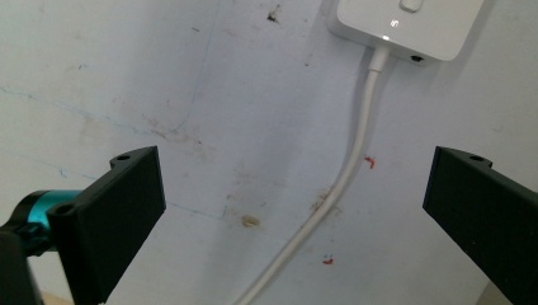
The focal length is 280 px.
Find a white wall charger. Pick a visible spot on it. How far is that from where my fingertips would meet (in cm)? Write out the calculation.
Where the fingertips would meet: at (293, 157), depth: about 11.2 cm
White wall charger: at (423, 27), depth: about 17.7 cm
Forward = object depth - fingertip depth = 17.7 - 11.2 = 6.5 cm
Right of the fingertips: about 9.0 cm
Down from the fingertips: about -8.3 cm
Straight-line distance = sqrt(forward^2 + right^2 + down^2) = sqrt(6.5^2 + 9.0^2 + (-8.3)^2) = 13.9 cm
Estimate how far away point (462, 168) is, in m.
0.08
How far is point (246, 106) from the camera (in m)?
0.22
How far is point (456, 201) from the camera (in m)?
0.09
